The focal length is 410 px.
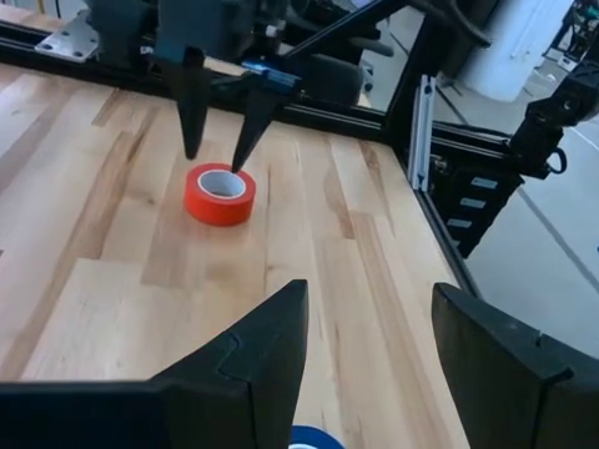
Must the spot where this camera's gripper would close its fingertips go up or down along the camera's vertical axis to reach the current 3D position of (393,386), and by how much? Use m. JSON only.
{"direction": "down", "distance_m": 0.092}

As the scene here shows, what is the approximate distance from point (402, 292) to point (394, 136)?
0.943ft

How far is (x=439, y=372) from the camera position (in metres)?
0.290

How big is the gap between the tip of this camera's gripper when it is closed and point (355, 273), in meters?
0.245

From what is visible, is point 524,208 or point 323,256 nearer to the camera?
point 323,256

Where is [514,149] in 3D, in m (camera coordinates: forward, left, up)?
(0.619, -0.345, 0.121)

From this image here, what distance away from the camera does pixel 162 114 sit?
481 millimetres

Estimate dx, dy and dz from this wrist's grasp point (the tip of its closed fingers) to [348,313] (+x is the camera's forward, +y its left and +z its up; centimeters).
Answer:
(20.6, -2.0, -5.0)

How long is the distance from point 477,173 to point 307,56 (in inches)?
17.11

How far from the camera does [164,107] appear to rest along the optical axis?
49.2 cm

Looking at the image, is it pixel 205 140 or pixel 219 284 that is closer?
pixel 219 284

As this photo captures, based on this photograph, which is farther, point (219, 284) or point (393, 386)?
point (219, 284)

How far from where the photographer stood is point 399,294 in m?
0.343

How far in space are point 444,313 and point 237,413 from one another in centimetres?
5.7

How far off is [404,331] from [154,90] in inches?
15.99

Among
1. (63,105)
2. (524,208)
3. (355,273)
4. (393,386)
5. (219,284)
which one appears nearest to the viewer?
(393,386)

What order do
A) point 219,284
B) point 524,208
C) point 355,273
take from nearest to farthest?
point 219,284, point 355,273, point 524,208

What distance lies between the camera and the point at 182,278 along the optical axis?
11.94 inches

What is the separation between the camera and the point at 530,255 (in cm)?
194.8

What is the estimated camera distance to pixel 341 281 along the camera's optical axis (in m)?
0.339

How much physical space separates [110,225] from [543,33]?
3.892 m

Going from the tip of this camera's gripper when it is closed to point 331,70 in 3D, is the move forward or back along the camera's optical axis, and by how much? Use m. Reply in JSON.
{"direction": "forward", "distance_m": 0.163}

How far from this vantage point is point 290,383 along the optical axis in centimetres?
8.4

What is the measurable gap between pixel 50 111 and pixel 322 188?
0.937 ft

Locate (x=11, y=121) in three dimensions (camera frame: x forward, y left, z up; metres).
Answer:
(0.399, 0.267, 0.096)

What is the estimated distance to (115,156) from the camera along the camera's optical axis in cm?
39.6

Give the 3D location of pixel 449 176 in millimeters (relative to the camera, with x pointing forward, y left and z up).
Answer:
(612, -235, 75)
